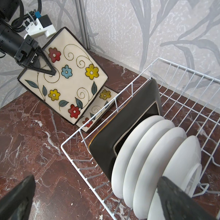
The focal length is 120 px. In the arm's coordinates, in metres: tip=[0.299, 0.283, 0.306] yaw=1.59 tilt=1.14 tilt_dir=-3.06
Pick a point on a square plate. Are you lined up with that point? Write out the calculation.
Square plate: pixel (128, 118)
Where the gripper would land if it went straight down: (108, 204)
Gap right in the image: about 0.054 m
Gap up in the image: about 0.112 m
Image right, in the arm's axes = (cos(yaw), sin(yaw)) = (cos(1.59), sin(1.59)) = (-0.019, 1.000)
Image up, in the arm's axes = (-sin(yaw), cos(yaw)) = (-1.000, -0.019)
Move = gap right * image right + gap up * image up = 0.054 * (-0.019, 1.000) + 0.112 * (-1.000, -0.019) = (-0.113, 0.052) m
Target = tip + move = (0.299, 0.283) + (-0.113, 0.052) = (0.186, 0.335) m
Distance to move = sqrt((-0.113)^2 + 0.052^2) = 0.124 m
Lined up (within 0.02 m)? 0.124 >= 0.02, so no
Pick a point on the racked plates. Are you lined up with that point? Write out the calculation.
Racked plates: pixel (153, 153)
Where the gripper would land if it went straight down: (108, 204)
Gap right in the image: about 0.087 m
Gap up in the image: about 0.057 m
Image right, in the arm's axes = (cos(yaw), sin(yaw)) = (cos(1.59), sin(1.59)) = (-0.019, 1.000)
Image up, in the arm's axes = (-sin(yaw), cos(yaw)) = (-1.000, -0.019)
Move = gap right * image right + gap up * image up = 0.087 * (-0.019, 1.000) + 0.057 * (-1.000, -0.019) = (-0.059, 0.086) m
Target = tip + move = (0.299, 0.283) + (-0.059, 0.086) = (0.240, 0.369) m
Distance to move = sqrt((-0.059)^2 + 0.086^2) = 0.104 m
Lined up (within 0.02 m)? 0.104 >= 0.02, so no
